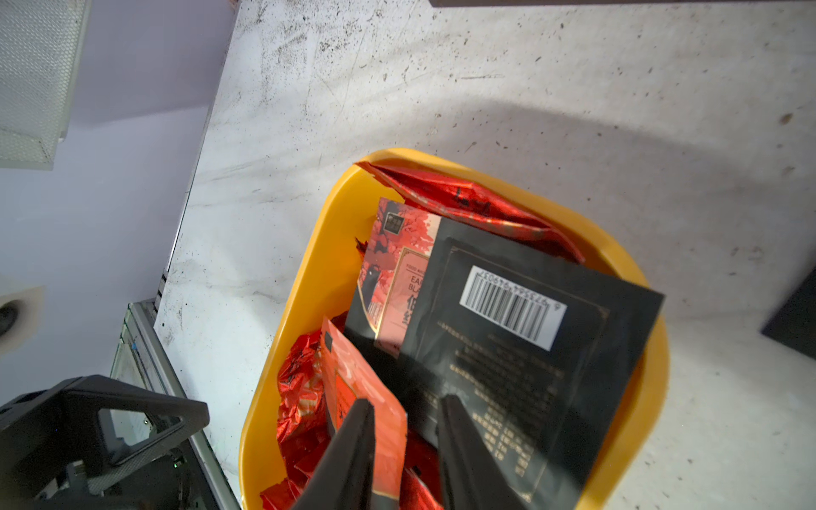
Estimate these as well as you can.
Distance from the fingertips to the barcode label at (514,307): 5.2 cm.
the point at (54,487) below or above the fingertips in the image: Below.
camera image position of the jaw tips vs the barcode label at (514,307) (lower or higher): Lower.
